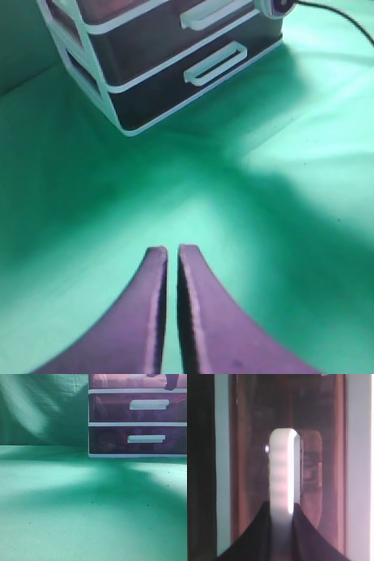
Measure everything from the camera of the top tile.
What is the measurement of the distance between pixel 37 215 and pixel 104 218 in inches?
3.80

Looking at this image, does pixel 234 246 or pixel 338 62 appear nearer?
pixel 234 246

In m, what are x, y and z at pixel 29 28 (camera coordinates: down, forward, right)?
(-0.258, 0.608, -0.255)

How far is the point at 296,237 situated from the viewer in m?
0.481

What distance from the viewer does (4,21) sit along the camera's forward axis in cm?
57.3

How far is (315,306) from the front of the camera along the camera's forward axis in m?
0.437

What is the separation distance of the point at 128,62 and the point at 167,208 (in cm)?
19.8

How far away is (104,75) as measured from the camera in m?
0.495

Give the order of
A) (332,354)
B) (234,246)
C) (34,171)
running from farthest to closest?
(34,171) → (234,246) → (332,354)

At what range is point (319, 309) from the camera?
435 mm

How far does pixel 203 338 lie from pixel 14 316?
0.457 m

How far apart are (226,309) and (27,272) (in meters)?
0.462

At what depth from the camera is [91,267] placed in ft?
1.586

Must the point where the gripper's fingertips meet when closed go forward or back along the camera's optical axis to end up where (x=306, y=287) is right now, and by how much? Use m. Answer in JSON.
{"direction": "forward", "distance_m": 0.327}

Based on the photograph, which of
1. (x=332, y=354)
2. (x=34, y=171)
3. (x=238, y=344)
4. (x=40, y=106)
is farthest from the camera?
(x=40, y=106)

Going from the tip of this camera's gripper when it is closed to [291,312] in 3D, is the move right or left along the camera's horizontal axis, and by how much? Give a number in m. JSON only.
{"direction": "right", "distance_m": 0.118}

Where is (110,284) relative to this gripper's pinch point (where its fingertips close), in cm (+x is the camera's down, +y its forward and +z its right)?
(9.2, 34.8, -8.9)

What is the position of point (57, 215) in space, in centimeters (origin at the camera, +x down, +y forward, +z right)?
(4.0, 52.8, -18.1)

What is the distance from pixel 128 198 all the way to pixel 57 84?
28.8cm

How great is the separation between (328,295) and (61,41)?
1.782ft

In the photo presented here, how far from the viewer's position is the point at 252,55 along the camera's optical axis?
64.6 cm

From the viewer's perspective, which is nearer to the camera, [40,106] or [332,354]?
[332,354]

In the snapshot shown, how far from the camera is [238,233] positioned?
491 mm

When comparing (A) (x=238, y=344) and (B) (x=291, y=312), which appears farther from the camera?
(B) (x=291, y=312)

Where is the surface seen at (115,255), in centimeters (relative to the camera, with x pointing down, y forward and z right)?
(8.7, 49.0, -9.2)

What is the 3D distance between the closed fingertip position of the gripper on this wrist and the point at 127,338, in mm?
52

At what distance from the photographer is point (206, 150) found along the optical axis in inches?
22.31
